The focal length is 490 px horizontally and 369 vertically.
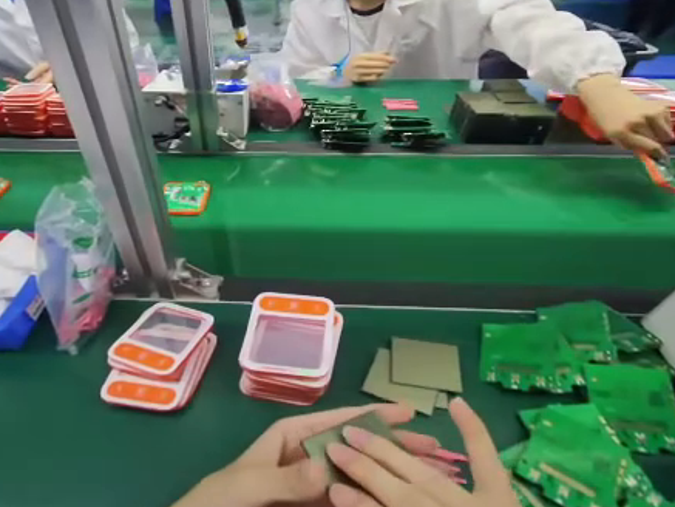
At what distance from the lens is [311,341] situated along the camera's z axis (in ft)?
1.250

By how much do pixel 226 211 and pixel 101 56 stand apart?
26.80 inches

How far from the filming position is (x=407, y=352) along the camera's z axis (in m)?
0.464

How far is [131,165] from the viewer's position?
32.5 centimetres

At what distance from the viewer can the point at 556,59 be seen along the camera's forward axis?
0.725 meters

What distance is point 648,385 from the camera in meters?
0.456

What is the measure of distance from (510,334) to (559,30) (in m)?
0.649

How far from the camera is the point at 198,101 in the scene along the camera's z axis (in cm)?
62.7

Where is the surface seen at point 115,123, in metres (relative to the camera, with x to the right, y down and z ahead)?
(-0.145, -0.111, 0.291)

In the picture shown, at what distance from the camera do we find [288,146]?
753 millimetres

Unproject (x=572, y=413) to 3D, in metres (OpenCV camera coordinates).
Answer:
(0.167, 0.149, 0.438)

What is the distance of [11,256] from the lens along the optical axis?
426mm

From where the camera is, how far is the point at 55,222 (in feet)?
1.090

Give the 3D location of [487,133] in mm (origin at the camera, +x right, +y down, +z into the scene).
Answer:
(233, -254, 790)
